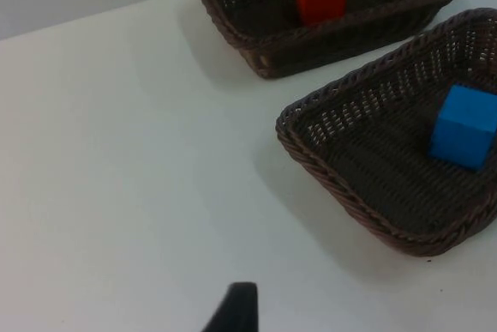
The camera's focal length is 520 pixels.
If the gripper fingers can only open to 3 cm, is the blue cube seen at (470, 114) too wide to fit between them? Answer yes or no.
yes
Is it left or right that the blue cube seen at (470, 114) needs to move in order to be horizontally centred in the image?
left
